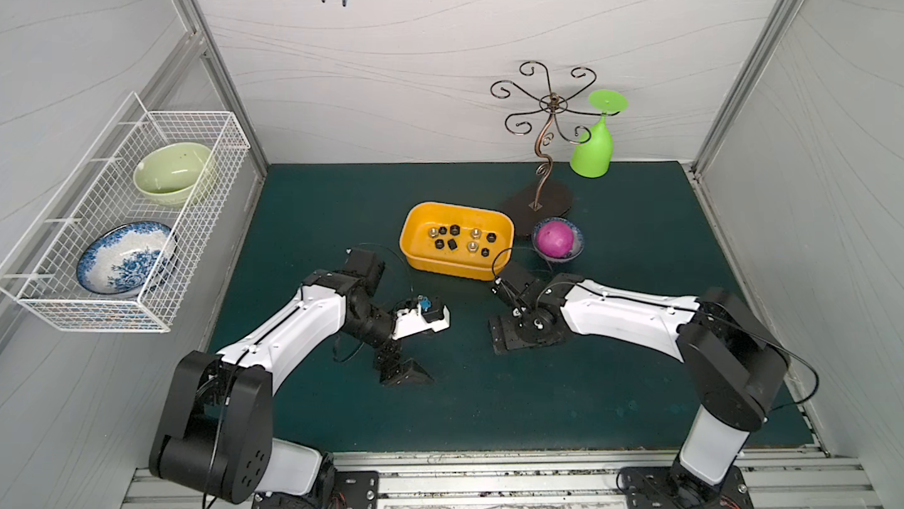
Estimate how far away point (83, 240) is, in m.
0.64
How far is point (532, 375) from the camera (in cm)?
88.5
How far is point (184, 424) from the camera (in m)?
0.44
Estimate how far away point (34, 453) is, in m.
0.59
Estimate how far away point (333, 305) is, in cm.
59.8
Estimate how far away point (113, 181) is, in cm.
69.4
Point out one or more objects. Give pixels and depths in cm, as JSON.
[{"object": "brown metal cup stand", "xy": [554, 106], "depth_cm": 90.4}, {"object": "green plastic goblet", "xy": [590, 158], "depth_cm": 95.7}, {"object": "white wire basket", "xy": [113, 250], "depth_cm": 64.4}, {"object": "blue white patterned plate", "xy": [129, 259], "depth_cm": 65.5}, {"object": "green ceramic bowl", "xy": [167, 176], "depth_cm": 72.7}, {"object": "aluminium base rail", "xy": [420, 491], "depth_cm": 76.4}]
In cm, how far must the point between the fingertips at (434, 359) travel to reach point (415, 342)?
9.9
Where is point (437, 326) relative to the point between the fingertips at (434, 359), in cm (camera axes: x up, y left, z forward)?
7.8, -1.1, -7.7
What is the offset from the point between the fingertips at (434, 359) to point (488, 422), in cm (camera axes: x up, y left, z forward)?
-12.1, -9.7, 2.4
